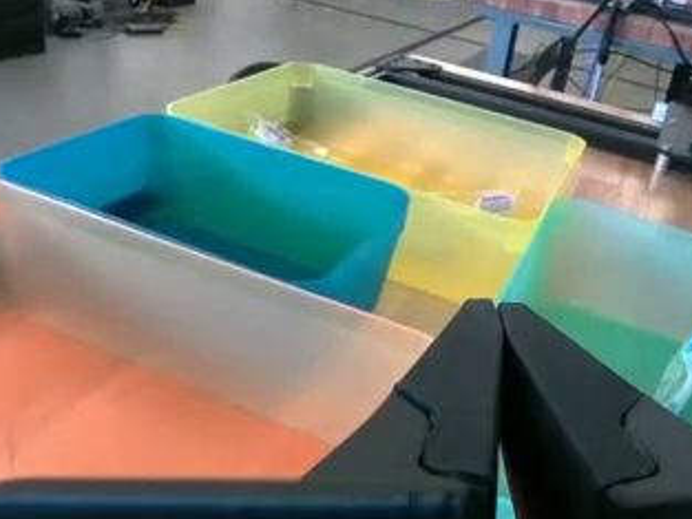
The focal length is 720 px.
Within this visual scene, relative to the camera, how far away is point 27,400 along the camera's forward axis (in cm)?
34.3

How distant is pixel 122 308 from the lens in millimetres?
364

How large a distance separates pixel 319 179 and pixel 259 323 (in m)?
0.137

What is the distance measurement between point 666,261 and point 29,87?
3.561 meters

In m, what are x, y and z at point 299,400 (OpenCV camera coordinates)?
(-0.020, 0.065, 0.338)

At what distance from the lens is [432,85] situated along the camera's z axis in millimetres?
826

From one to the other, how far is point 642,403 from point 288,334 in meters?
0.262

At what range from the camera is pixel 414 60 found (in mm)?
898

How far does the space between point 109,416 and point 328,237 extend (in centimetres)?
17.0

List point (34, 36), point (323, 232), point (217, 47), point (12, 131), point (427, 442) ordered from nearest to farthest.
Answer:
point (427, 442), point (323, 232), point (12, 131), point (34, 36), point (217, 47)

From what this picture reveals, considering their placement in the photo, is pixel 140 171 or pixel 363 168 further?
pixel 363 168

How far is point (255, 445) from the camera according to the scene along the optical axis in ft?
1.093

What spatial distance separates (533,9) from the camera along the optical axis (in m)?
1.732

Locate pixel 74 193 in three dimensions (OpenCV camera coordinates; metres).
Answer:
(-0.156, -0.039, 0.435)

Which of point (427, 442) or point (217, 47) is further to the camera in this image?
point (217, 47)

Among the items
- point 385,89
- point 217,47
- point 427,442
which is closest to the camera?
point 427,442

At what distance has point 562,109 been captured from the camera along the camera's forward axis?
0.831 m

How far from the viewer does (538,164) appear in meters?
0.599

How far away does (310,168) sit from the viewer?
441 mm

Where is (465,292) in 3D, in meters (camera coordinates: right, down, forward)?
(0.075, 0.020, 0.442)

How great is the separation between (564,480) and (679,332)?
0.382 m

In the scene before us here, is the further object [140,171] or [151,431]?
[140,171]

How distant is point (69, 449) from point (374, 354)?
0.443 feet
